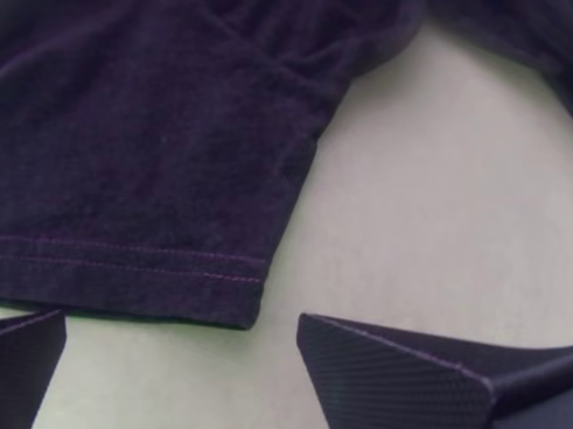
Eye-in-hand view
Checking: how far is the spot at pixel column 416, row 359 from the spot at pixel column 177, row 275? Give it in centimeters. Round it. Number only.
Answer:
10
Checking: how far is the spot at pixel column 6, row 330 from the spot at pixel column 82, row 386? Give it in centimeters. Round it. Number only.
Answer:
8
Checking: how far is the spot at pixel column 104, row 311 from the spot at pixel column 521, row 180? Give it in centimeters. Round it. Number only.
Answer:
22
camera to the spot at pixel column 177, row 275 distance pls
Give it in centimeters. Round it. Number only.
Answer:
15
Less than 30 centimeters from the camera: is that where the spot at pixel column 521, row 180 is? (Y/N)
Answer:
Y
